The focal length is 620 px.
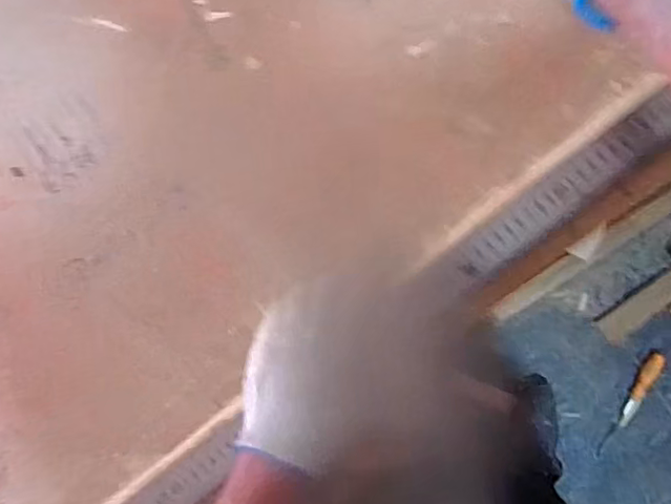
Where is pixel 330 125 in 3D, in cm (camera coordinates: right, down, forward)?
(-0.5, -11.6, 56.3)

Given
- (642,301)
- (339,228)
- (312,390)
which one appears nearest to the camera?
(312,390)

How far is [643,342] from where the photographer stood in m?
1.270

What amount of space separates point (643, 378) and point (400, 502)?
0.566 m

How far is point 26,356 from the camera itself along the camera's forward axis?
1.971 ft

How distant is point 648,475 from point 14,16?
4.420 feet

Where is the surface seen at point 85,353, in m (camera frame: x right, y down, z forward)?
(-0.234, 0.095, 0.589)

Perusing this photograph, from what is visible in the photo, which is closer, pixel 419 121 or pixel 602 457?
pixel 419 121

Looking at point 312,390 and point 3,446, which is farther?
point 3,446

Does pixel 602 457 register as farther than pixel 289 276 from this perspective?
Yes

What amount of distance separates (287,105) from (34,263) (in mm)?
283

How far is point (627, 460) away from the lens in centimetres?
126.6

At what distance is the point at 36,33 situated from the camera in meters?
0.589

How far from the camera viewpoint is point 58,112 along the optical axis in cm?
59.3

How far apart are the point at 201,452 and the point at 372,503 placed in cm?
90.0

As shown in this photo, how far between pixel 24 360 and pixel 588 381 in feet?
3.611

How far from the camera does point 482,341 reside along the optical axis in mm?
1332

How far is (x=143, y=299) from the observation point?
1.913ft

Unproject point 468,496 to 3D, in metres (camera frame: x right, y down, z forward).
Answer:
(0.268, 0.489, 1.241)

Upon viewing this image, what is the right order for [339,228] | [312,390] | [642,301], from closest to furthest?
1. [312,390]
2. [339,228]
3. [642,301]

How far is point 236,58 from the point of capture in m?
0.565

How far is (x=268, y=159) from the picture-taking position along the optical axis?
1.857ft

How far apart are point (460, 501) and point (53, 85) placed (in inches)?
42.04
